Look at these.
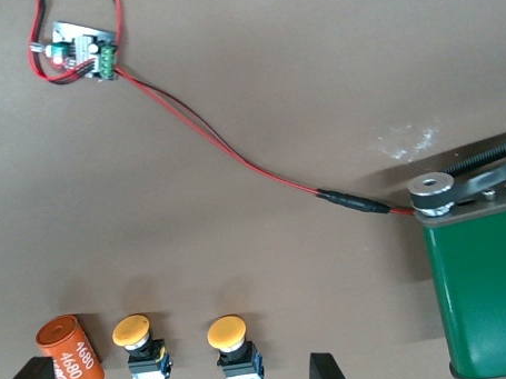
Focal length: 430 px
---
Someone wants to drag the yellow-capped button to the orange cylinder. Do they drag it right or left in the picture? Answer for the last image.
left
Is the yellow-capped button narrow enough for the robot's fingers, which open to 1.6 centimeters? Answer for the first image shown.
No
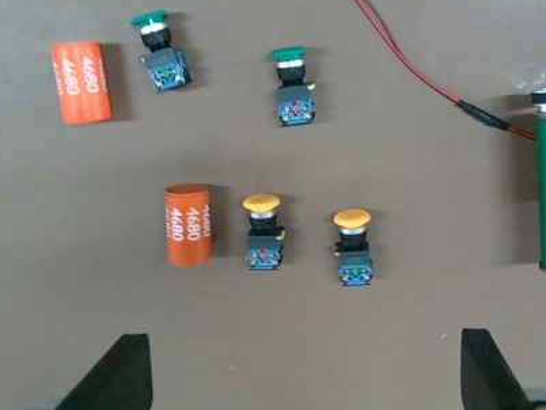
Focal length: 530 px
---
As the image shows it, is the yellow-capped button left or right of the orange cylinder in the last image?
right
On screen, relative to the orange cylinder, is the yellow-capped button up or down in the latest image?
down
